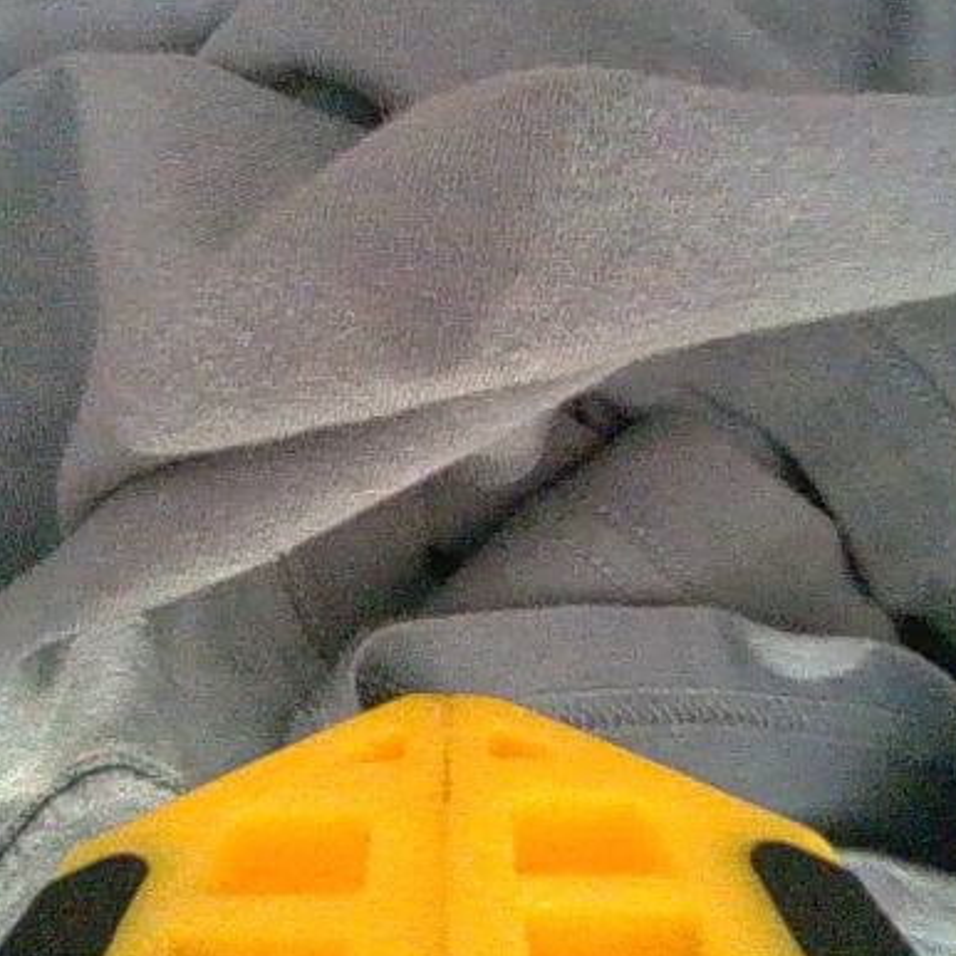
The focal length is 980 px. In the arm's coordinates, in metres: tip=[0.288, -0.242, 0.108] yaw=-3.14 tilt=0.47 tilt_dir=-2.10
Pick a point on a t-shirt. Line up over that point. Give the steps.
T-shirt: pixel (585, 239)
Where the gripper would land: (378, 633)
Gap right in the image ≈ 0.014 m
Gap up in the image ≈ 0.049 m
Image right, in the arm's axes = (cos(yaw), sin(yaw)) = (cos(-3.14), sin(-3.14)) = (-1.000, -0.002)
Image up, in the arm's axes = (-sin(yaw), cos(yaw)) = (0.002, -1.000)
Move = gap right · image right + gap up · image up = 0.014 · (-1.000, -0.002) + 0.049 · (0.002, -1.000) = (-0.014, -0.049) m
Target = tip + move = (0.288, -0.242) + (-0.014, -0.049) = (0.274, -0.291) m
Length of the move = √((-0.014)² + (-0.049)²) = 0.051 m
Lined up before the move (within 0.02 m)? 0.051 ≥ 0.02, so no
